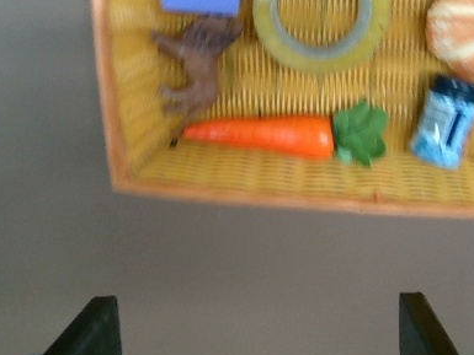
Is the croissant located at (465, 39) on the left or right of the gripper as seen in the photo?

right

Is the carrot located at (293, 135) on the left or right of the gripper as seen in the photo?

right

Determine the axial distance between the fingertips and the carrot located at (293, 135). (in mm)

278 millimetres

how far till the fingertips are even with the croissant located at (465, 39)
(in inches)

9.6 inches

